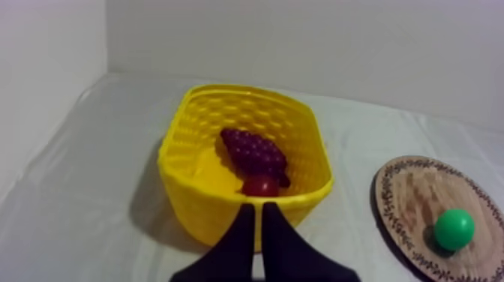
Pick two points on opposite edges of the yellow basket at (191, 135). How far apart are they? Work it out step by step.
True size ≈ 18.2 cm
Opposite edges: (158, 158), (331, 177)
Size in the image = √((331 − 158)² + (177 − 158)²) = 174 px
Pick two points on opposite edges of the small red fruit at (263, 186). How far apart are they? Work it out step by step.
True size ≈ 4.8 cm
Opposite edges: (242, 186), (278, 186)
Size in the image = 278 − 242 = 36 px
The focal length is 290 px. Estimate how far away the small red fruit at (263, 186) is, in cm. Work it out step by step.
Depth = focal length × true size / size in the image = 290 × 4.8 / 36 = 38.7 cm
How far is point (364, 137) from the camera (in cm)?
60.5
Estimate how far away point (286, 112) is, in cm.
44.9
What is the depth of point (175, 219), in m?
0.363
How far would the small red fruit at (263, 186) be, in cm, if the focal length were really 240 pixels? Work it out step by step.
Depth = focal length × true size / size in the image = 240 × 4.8 / 36 = 32.0 cm
